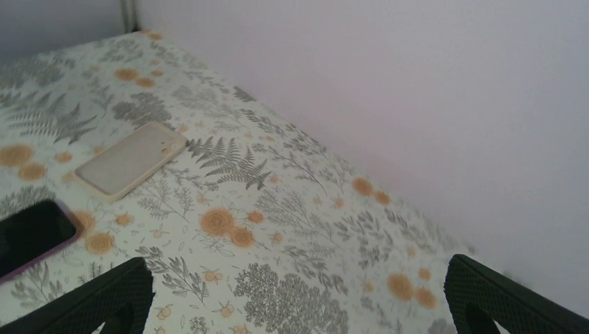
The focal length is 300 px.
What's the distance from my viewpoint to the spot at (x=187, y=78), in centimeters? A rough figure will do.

61 cm

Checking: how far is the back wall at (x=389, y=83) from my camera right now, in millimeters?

453 mm

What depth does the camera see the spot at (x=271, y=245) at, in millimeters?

420 mm

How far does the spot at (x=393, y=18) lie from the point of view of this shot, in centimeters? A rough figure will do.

40 cm

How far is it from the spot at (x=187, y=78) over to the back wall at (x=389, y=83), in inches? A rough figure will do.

16 in

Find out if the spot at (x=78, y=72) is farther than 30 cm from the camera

Yep

